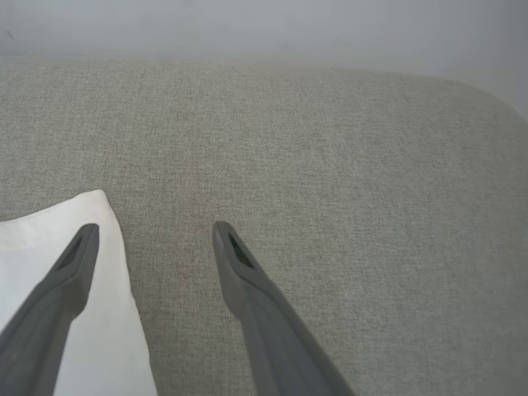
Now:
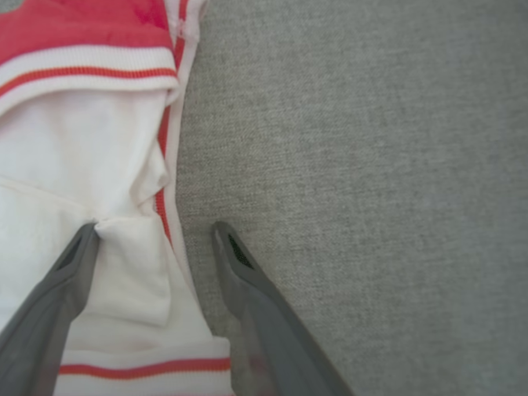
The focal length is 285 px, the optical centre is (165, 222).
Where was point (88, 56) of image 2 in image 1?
out of view
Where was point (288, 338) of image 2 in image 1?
on the gripper
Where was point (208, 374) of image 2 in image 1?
out of view
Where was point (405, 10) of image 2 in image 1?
out of view
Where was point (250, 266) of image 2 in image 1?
on the gripper
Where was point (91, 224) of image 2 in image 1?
moved
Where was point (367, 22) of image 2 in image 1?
out of view
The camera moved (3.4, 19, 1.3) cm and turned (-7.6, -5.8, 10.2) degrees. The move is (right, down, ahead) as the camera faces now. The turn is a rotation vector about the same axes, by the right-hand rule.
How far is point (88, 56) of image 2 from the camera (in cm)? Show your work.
Match in image 1: out of view, so can't triangulate
Estimated depth ≈ 8.9 cm
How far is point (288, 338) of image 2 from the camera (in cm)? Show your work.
Match in image 1: it moves with the camera, so can't triangulate
Estimated depth ≈ 6.5 cm
